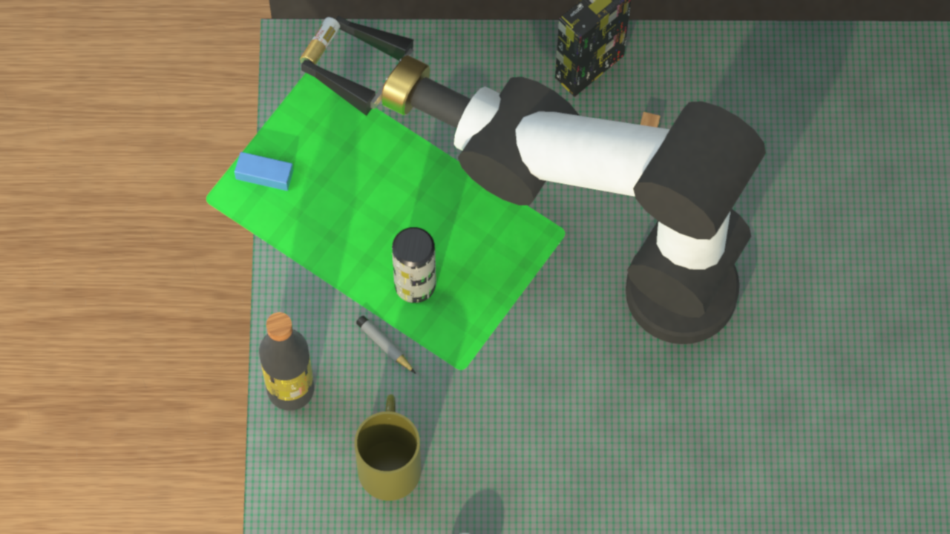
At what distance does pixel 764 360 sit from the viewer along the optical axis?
3464 millimetres

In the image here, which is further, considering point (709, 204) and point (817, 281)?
point (817, 281)

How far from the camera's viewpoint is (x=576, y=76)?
353.9 cm

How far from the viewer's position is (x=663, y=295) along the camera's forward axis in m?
3.369

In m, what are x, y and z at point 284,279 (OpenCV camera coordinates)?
(-0.243, 0.017, 3.502)

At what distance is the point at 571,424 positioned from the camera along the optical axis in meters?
3.432

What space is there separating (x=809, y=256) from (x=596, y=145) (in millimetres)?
430

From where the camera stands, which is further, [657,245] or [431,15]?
[431,15]

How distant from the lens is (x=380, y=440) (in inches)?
134.18

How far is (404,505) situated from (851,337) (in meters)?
0.607

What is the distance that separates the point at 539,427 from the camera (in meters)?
3.430

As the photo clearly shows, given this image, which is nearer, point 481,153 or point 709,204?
point 709,204

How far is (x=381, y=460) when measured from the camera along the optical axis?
134.22 inches

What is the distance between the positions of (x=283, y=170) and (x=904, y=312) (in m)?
0.813

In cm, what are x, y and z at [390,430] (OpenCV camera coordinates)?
(-10.5, 20.1, 337.8)

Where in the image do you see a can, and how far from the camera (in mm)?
[414,264], 3368 mm

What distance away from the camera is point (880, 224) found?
11.590 ft

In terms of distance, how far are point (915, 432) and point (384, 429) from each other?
66.5 cm

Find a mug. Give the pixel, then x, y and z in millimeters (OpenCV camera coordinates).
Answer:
(388, 454), at (-108, 233, 3412)
